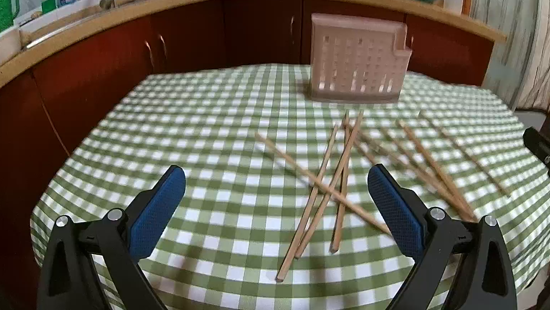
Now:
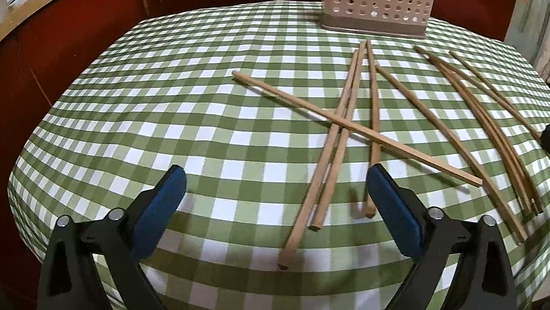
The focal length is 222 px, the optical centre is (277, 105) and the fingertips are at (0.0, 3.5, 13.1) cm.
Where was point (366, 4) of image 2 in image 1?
[347, 79]
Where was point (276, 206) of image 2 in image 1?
[274, 245]
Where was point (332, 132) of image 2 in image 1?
[312, 195]
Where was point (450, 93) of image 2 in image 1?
[412, 155]
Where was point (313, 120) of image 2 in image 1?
[299, 186]
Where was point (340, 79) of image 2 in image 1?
[321, 151]
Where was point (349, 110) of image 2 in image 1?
[326, 176]
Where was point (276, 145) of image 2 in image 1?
[273, 205]
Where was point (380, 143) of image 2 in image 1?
[345, 205]
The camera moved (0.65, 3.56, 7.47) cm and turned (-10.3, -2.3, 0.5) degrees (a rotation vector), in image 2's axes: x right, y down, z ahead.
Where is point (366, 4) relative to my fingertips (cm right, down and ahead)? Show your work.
Match in image 1: (347, 79)
Lens distortion: too large to triangulate
Estimated depth ≈ 27.4 cm
Right of the camera ≈ 12.8 cm
Down from the camera ≈ -14.4 cm
From the fingertips = (right, down, depth) - fingertips = (12.8, -14.4, 27.4) - (0.0, 3.5, 13.1) = (12.8, -17.9, 14.3) cm
Between the fingers? no
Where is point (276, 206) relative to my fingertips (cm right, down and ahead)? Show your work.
Match in image 1: (274, 245)
Lens distortion: too large to triangulate
Estimated depth ≈ 12.6 cm
Right of the camera ≈ -0.1 cm
Down from the camera ≈ 6.2 cm
From the fingertips = (right, down, depth) - fingertips = (-0.1, 6.2, 12.6) - (0.0, 3.5, 13.1) = (-0.1, 2.7, -0.5) cm
Between the fingers? no
